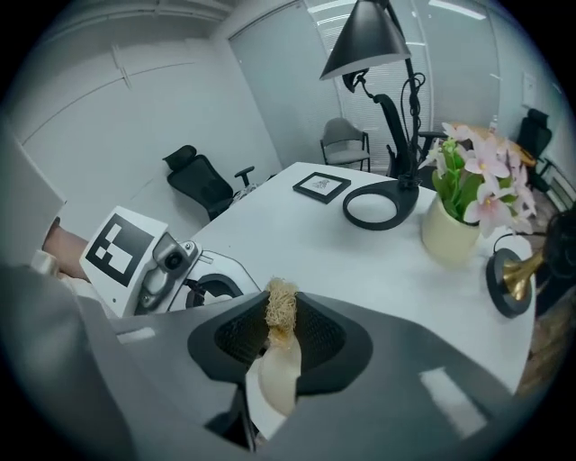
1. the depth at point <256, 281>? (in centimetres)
25.8
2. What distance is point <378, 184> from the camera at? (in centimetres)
31.0
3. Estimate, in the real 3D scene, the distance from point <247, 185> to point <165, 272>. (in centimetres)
139.1
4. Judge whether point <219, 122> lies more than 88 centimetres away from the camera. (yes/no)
yes
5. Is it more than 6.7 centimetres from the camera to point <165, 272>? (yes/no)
yes
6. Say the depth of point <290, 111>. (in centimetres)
145.6
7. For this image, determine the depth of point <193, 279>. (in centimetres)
11.5
